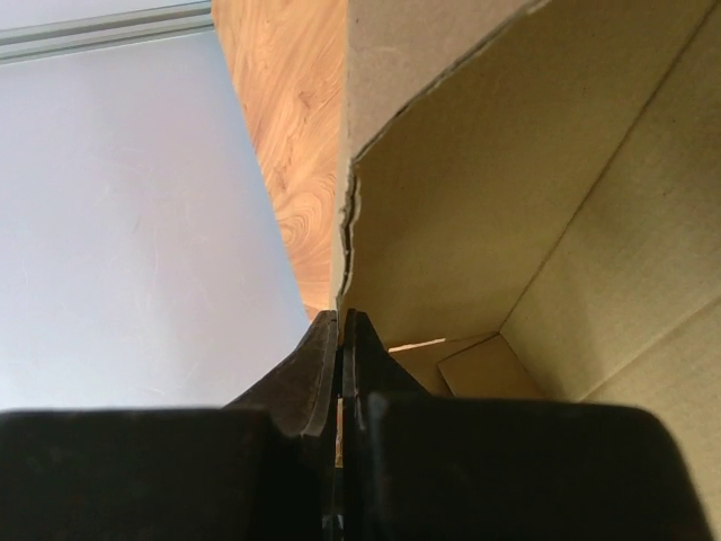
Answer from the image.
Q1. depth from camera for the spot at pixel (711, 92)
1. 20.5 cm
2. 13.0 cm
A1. 2

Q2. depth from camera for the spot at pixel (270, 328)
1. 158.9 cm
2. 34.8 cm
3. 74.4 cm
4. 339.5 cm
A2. 3

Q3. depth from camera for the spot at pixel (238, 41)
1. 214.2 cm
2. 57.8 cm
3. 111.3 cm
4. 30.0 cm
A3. 2

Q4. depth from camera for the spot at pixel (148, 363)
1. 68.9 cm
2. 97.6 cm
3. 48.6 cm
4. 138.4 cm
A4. 1

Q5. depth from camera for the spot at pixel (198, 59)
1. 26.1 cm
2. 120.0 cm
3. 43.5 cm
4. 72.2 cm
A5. 4

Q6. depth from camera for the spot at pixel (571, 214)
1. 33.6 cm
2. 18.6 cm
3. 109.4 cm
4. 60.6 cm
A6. 2

